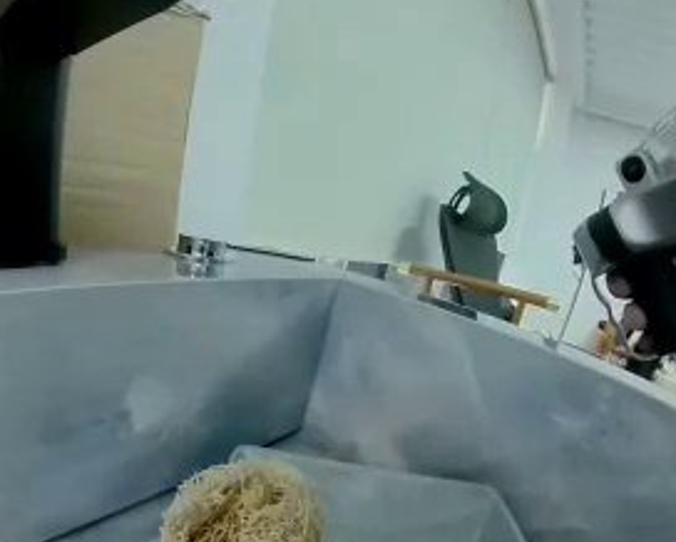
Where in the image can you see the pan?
[438, 505]

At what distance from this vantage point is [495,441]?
21.6cm

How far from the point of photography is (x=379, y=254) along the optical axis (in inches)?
46.06

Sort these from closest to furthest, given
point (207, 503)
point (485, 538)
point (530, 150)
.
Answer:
point (207, 503), point (485, 538), point (530, 150)

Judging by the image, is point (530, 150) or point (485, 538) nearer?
point (485, 538)

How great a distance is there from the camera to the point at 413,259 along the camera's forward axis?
140.7 cm

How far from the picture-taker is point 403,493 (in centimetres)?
19.5

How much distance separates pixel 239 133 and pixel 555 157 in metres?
3.66

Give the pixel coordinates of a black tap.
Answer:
(65, 16)

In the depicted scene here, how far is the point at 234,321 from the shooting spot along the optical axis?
7.86 inches

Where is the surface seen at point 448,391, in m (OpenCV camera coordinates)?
(0.073, 0.073, 0.235)

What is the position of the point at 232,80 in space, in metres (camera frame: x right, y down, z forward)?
(-0.089, -0.181, 0.341)

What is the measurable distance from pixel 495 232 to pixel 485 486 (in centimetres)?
133.7

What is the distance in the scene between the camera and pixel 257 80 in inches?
14.46

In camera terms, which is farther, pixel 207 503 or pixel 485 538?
pixel 485 538

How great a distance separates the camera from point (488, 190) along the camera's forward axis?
4.467ft

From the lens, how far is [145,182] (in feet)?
0.91

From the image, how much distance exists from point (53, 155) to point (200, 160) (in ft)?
0.63

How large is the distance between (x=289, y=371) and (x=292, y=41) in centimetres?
65.6
